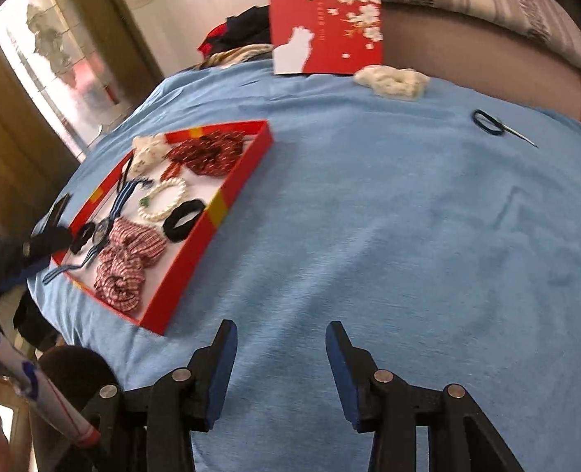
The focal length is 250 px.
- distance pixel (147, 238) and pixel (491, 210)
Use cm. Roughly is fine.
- 33 cm
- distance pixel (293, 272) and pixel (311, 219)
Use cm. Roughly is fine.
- 5 cm
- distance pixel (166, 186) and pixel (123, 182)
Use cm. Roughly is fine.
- 10 cm
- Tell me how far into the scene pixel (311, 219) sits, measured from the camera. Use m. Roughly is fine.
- 0.22 m
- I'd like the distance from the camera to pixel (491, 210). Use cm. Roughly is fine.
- 19 cm
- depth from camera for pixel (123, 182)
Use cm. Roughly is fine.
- 32 cm
